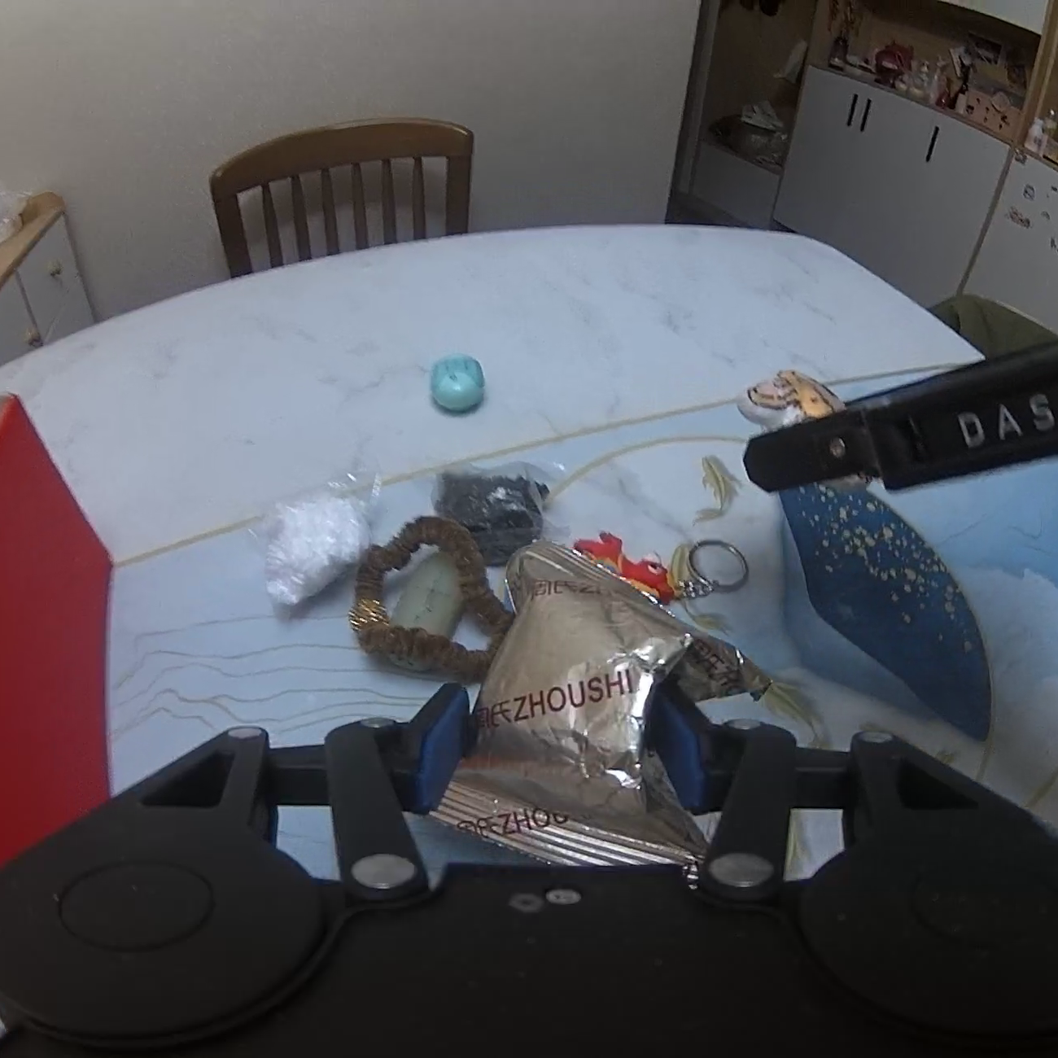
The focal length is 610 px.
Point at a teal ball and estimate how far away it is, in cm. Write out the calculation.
Location: (457, 376)
Edges: (430, 383), (484, 383)
Apparent size = 484 - 430 = 54 px
Real size ~ 3.0 cm
Distance from the camera = focal length * real size / apparent size = 610 * 3.0 / 54 = 33.9 cm
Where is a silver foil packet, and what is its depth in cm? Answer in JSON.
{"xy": [561, 780], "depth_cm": 13.8}
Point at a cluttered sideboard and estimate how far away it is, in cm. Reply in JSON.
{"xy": [959, 145], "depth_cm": 137.3}
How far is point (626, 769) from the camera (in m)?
0.13
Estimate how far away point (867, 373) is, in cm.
41.3
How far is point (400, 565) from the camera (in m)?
0.24
